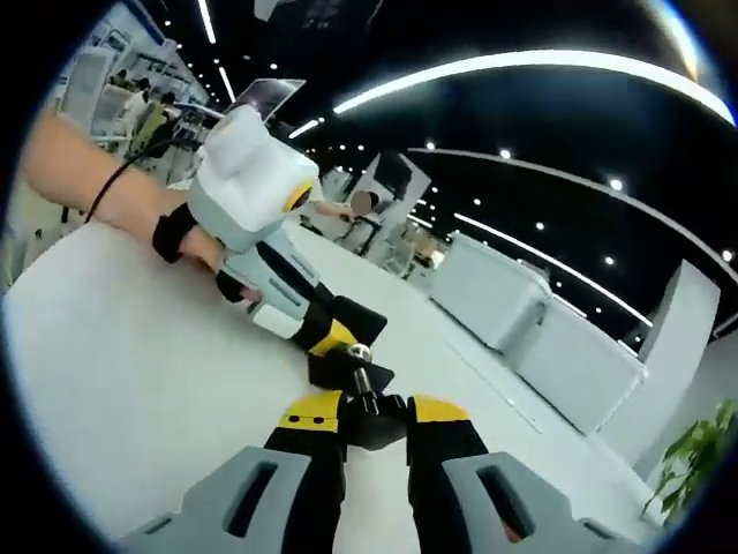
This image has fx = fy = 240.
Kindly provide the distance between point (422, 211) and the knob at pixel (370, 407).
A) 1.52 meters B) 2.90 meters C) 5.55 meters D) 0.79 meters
C) 5.55 meters
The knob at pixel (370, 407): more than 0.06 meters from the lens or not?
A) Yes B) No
A) Yes
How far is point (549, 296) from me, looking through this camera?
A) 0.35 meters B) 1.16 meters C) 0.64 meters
C) 0.64 meters
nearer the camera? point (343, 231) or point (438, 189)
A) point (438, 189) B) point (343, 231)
B) point (343, 231)
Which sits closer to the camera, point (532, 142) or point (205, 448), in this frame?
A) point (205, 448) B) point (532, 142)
A) point (205, 448)
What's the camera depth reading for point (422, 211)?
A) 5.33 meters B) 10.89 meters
A) 5.33 meters
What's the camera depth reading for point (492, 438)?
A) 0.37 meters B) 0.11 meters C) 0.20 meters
C) 0.20 meters
